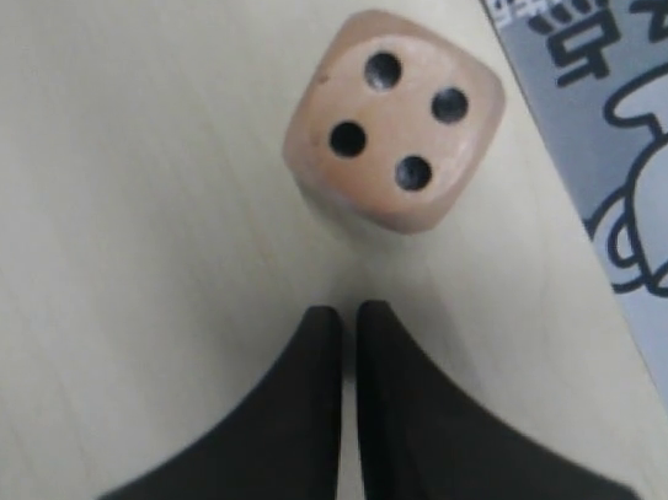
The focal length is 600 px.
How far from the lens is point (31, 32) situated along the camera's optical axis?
11.9cm

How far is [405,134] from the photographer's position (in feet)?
0.301

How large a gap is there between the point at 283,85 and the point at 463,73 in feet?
0.135

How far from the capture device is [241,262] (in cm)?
12.6

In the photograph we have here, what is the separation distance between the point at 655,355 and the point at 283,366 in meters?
0.079

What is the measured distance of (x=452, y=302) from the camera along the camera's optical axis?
0.125 m

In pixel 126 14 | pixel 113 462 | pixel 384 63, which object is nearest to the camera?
pixel 384 63

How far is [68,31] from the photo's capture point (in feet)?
0.390

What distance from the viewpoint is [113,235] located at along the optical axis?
0.127m

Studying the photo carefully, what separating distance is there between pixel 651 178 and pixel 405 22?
0.061 meters

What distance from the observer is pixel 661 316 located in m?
0.123

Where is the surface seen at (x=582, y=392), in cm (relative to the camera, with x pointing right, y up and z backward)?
(5.0, -2.9, -12.7)

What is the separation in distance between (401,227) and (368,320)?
0.020 metres

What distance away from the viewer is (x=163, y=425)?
0.135 m

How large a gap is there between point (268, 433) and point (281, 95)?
0.229 feet

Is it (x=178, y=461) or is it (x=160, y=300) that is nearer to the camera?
(x=178, y=461)

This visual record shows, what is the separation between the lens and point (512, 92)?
11.6 centimetres

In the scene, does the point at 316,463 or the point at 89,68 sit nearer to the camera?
the point at 316,463

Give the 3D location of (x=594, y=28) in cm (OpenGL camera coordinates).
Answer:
(4.9, 4.1, -11.3)

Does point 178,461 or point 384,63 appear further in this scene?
point 384,63

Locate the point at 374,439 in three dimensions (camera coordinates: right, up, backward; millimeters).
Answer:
(6, -28, -94)

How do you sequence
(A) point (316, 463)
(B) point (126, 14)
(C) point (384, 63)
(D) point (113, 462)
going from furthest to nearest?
(D) point (113, 462) → (B) point (126, 14) → (C) point (384, 63) → (A) point (316, 463)

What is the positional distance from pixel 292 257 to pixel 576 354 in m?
0.061
